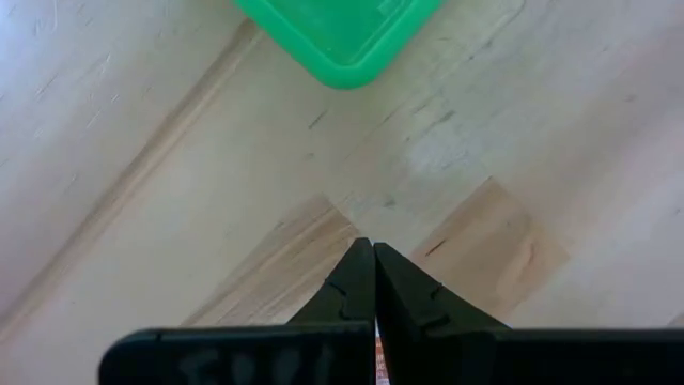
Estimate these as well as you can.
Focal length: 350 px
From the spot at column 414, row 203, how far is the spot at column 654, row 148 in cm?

8.8 cm

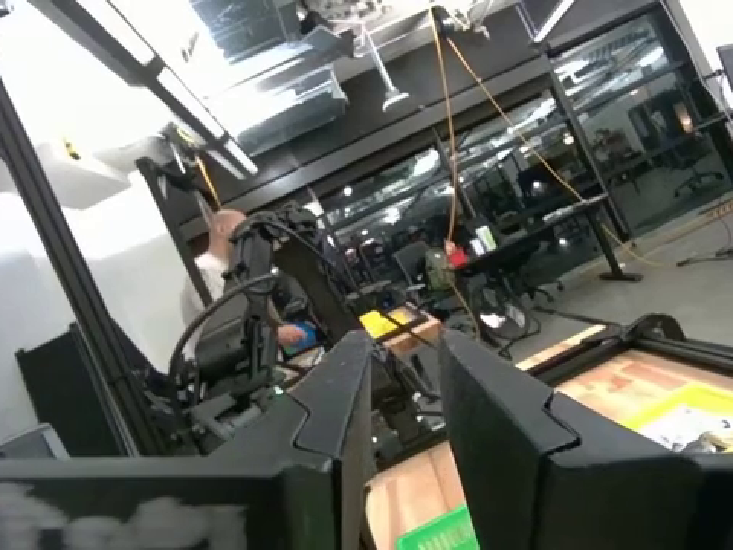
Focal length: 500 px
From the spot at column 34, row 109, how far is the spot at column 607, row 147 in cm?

445.1 cm

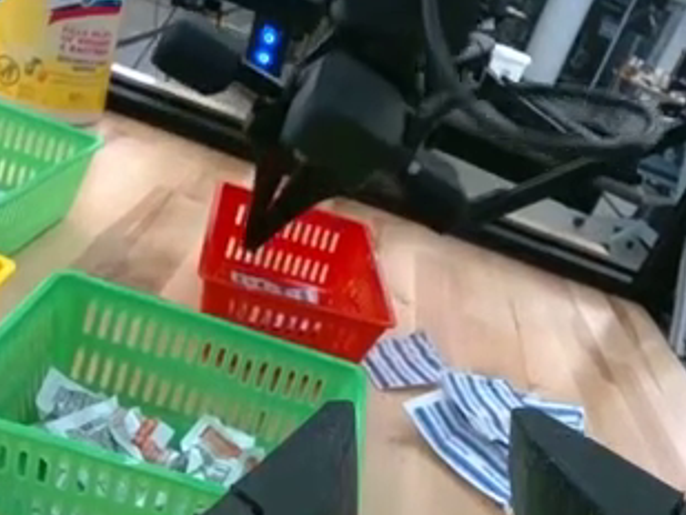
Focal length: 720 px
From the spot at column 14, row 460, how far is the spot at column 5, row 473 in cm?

1.0 cm

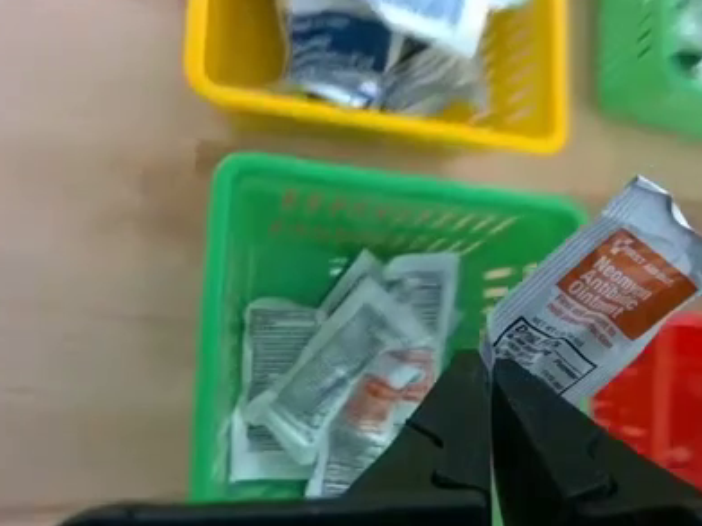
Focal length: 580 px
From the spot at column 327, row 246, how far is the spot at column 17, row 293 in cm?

9.7 cm

